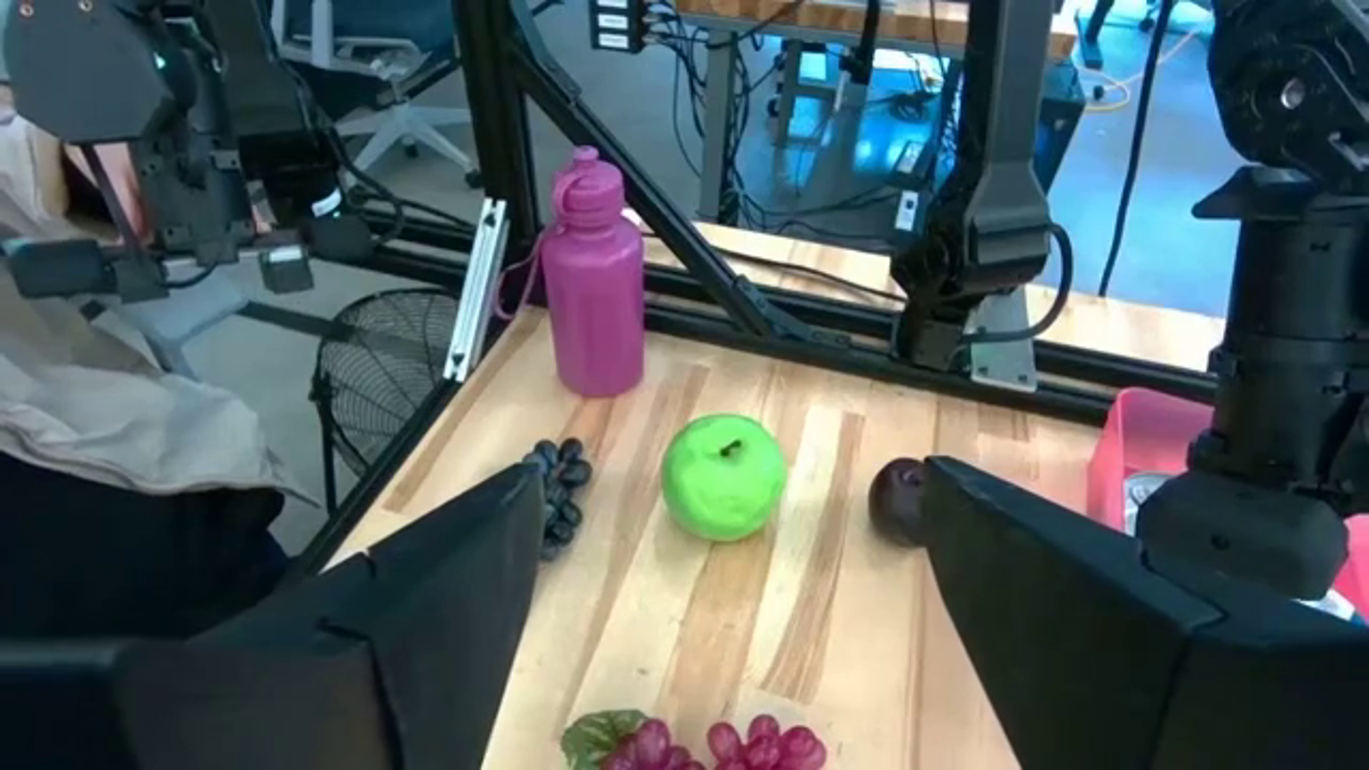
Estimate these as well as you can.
Find the depth of the green leaf. (Unit: centimetres) Leave out the unit.
33.9

Estimate the true distance between the pink tray at [1158, 420] and the green leaf at [591, 736]. (Unit: centimetres) Leave out the unit.
43.6

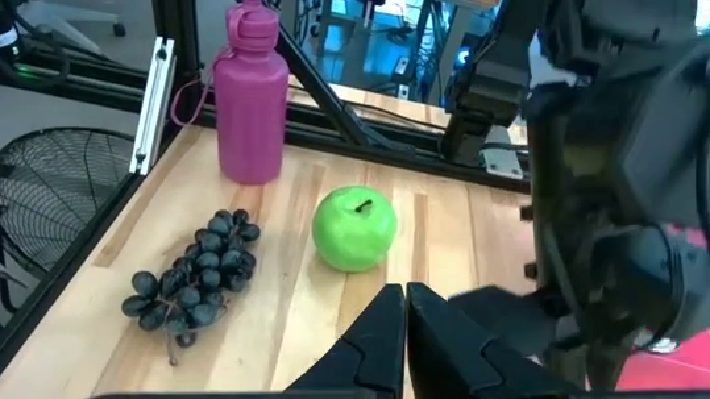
Find the depth of the green apple. (Unit: centimetres) Leave out the unit.
38.8

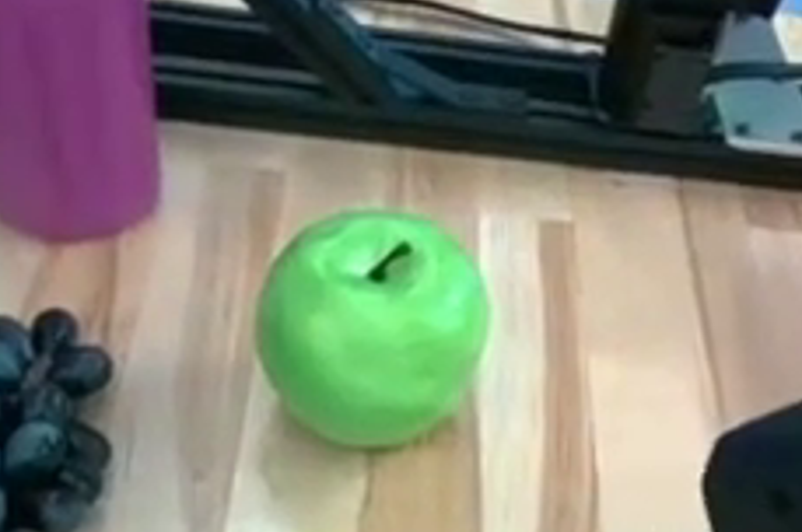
Find the depth of the green apple. (Unit: centimetres) Leave out the unit.
37.5

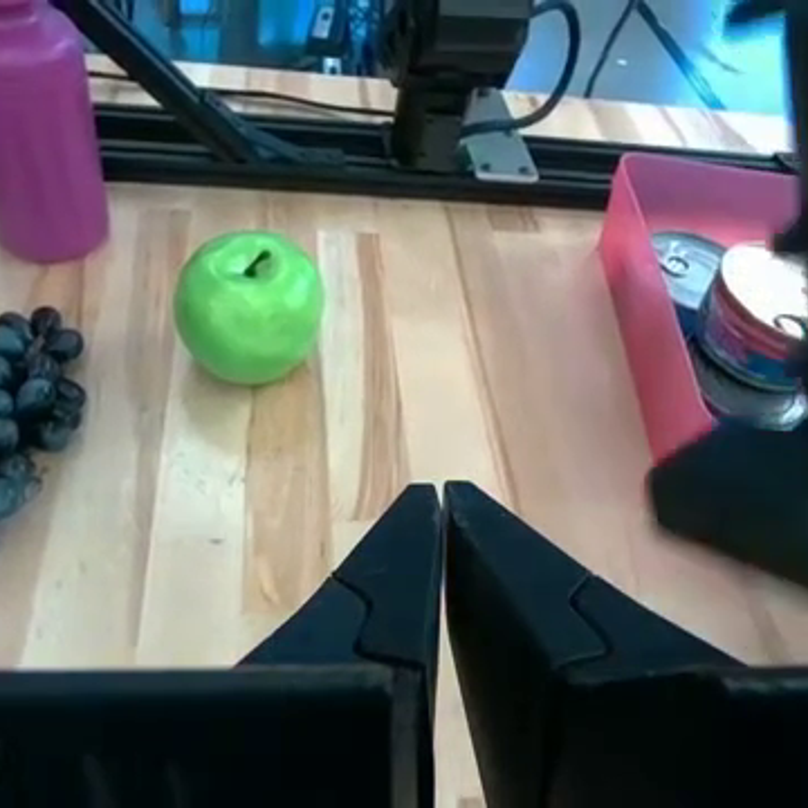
Find the depth of the tin can at [755, 326]. (Unit: centimetres) Leave out the unit.
39.8

